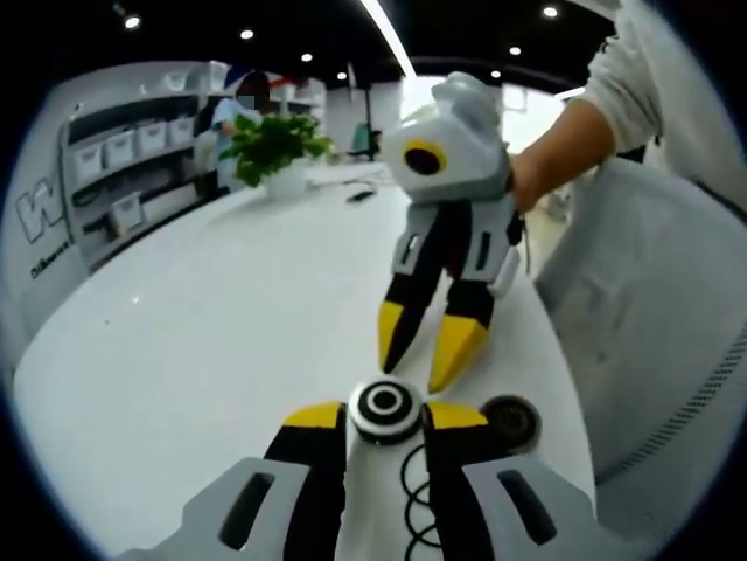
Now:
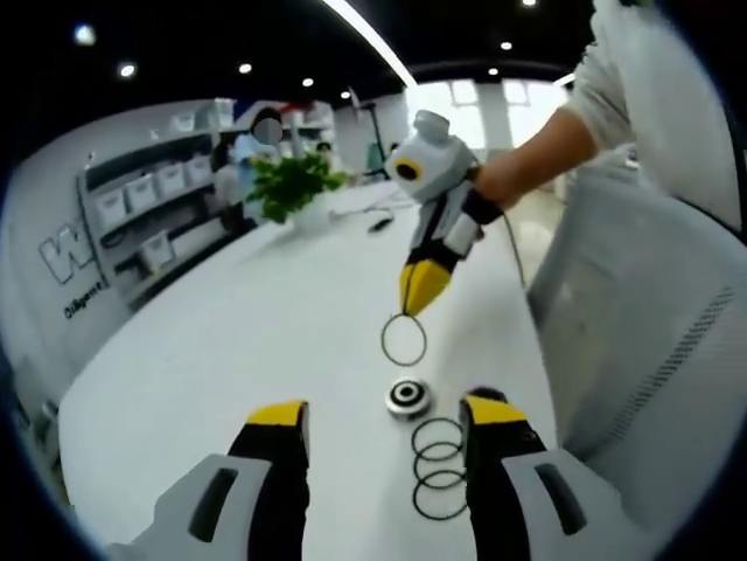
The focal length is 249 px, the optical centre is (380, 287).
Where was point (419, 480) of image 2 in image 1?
[414, 535]
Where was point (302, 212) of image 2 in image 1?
[278, 176]
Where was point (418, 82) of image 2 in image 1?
[418, 73]
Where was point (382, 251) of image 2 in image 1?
[363, 224]
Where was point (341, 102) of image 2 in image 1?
[336, 82]
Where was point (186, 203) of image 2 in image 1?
[162, 166]
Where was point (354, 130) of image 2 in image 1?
[345, 110]
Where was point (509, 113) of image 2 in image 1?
[504, 118]
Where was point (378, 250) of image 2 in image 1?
[359, 222]
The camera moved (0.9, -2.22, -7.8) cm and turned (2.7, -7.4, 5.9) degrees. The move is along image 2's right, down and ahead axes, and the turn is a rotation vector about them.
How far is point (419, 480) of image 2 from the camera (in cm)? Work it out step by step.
Same point in image 1: (414, 535)
Lens distortion: too large to triangulate
Depth ≈ 14.5 cm
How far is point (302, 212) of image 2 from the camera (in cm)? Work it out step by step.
Same point in image 1: (278, 176)
Lens distortion: too large to triangulate
Depth ≈ 79.0 cm
